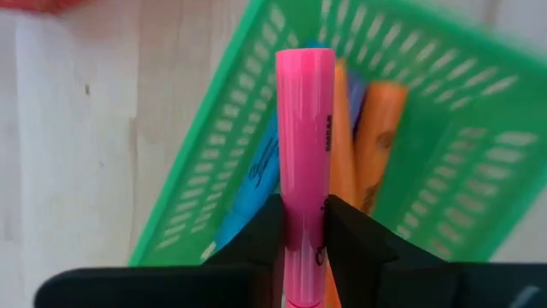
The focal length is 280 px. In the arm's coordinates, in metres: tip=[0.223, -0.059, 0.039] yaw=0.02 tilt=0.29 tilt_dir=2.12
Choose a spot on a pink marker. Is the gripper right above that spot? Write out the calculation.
Pink marker: at (304, 128)
Where the gripper would land: (301, 205)
Offset right in the picture ≈ 0.003 m
Offset up in the picture ≈ 0.030 m
Picture right, in the arm's axes = (cos(yaw), sin(yaw)) = (cos(0.02), sin(0.02)) = (1.000, 0.020)
Picture up, in the arm's axes = (-sin(yaw), cos(yaw)) = (-0.020, 1.000)
Move = offset right · picture right + offset up · picture up = 0.003 · (1.000, 0.020) + 0.030 · (-0.020, 1.000) = (0.002, 0.030) m
Goal = tip + move = (0.223, -0.059) + (0.002, 0.030) = (0.225, -0.029) m
Distance to move = √(0.002² + 0.030²) = 0.030 m
Lined up (within 0.02 m)? 0.030 ≥ 0.02, so no
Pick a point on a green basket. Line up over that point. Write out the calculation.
Green basket: at (444, 128)
Where the gripper would land: (301, 205)
Offset right in the picture ≈ 0.071 m
Offset up in the picture ≈ 0.030 m
Picture right, in the arm's axes = (cos(yaw), sin(yaw)) = (cos(0.02), sin(0.02)) = (1.000, 0.020)
Picture up, in the arm's axes = (-sin(yaw), cos(yaw)) = (-0.020, 1.000)
Move = offset right · picture right + offset up · picture up = 0.071 · (1.000, 0.020) + 0.030 · (-0.020, 1.000) = (0.070, 0.031) m
Goal = tip + move = (0.223, -0.059) + (0.070, 0.031) = (0.293, -0.028) m
Distance to move = √(0.070² + 0.031²) = 0.077 m
Lined up already (within 0.02 m)? 0.077 ≥ 0.02, so no
